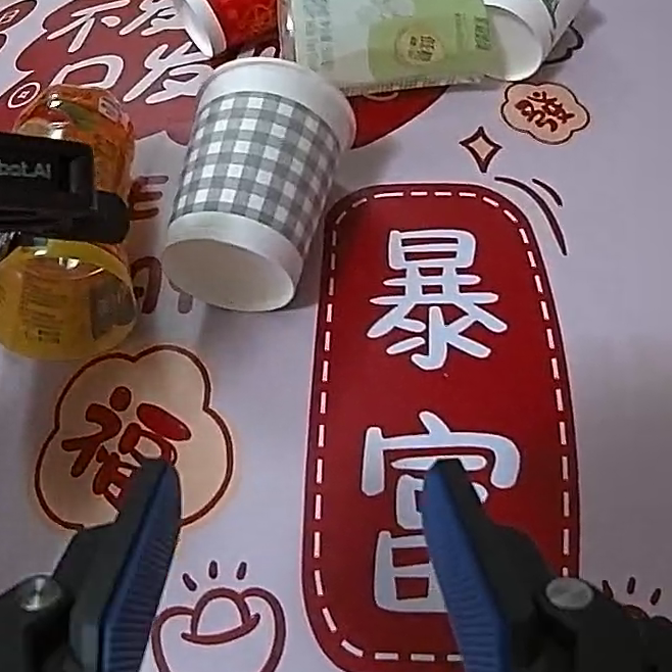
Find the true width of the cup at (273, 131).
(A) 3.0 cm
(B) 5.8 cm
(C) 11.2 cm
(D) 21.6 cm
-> (B) 5.8 cm
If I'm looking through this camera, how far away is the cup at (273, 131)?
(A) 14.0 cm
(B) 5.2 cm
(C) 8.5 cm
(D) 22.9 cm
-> (D) 22.9 cm
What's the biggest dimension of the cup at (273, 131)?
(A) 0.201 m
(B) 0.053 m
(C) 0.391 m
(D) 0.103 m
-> (D) 0.103 m
